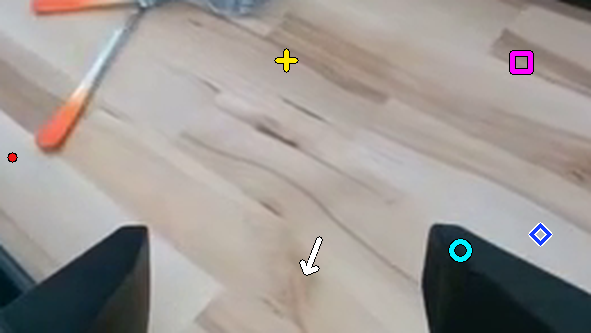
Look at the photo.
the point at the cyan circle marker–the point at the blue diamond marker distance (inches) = 9.8
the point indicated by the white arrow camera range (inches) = 13.6
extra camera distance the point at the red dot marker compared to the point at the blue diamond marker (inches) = 3.9
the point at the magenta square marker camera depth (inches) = 15.2
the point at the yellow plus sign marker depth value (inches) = 16.7
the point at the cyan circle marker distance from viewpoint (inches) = 3.9
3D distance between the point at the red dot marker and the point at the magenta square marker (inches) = 11.4
